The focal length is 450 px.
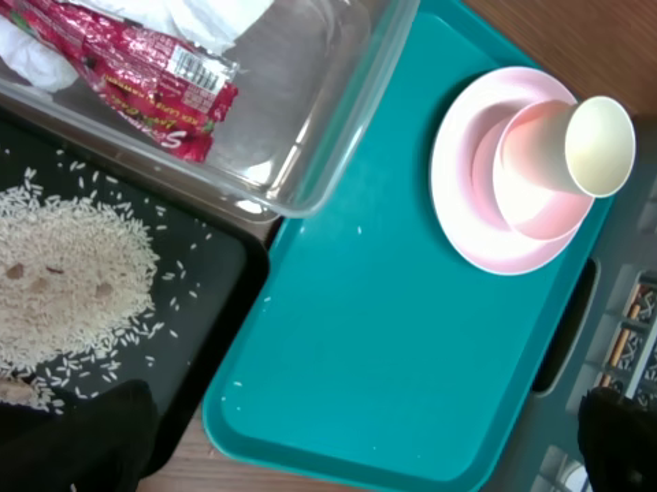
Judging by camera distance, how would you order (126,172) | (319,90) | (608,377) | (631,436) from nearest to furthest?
(631,436)
(126,172)
(319,90)
(608,377)

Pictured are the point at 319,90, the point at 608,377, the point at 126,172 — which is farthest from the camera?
the point at 608,377

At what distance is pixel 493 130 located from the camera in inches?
14.72

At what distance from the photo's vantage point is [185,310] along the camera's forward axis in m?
0.343

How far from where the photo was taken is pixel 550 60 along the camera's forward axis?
413 mm

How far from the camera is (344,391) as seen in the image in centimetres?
39.1

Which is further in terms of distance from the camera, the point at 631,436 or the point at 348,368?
the point at 348,368

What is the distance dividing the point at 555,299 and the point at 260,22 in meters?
0.376

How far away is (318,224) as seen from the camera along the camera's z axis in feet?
1.188

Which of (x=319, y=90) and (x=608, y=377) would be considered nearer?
(x=319, y=90)

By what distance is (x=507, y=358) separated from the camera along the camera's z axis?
1.446 feet

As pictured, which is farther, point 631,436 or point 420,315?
point 420,315

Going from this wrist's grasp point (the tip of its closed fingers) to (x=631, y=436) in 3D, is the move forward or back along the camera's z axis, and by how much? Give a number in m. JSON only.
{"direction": "back", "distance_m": 0.023}

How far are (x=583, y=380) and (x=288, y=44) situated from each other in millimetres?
396

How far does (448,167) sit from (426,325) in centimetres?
14.6

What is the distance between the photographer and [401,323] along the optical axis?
398 mm

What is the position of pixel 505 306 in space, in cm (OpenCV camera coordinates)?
(17.8, 6.1, 43.1)

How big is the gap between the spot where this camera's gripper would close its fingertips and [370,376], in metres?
0.314

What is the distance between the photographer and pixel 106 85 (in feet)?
0.883

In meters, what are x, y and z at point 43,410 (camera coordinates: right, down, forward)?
(-0.197, 0.114, 0.325)

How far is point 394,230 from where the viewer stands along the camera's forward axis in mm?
383

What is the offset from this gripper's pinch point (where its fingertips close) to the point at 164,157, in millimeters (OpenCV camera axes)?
(-108, -88, 189)

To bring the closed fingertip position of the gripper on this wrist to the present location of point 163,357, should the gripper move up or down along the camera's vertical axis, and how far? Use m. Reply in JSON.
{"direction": "down", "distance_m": 0.049}

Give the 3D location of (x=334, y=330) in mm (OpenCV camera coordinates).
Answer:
(6, 72, 380)

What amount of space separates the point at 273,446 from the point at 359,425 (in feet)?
0.256

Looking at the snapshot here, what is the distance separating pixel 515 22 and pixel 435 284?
0.835 feet

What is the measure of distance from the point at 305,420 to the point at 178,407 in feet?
0.343
